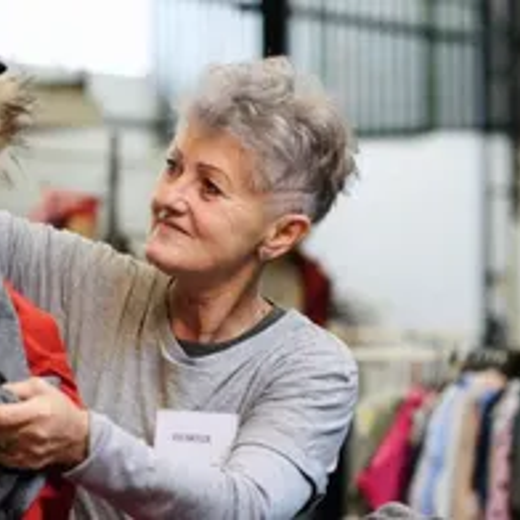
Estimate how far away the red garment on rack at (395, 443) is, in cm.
522.7
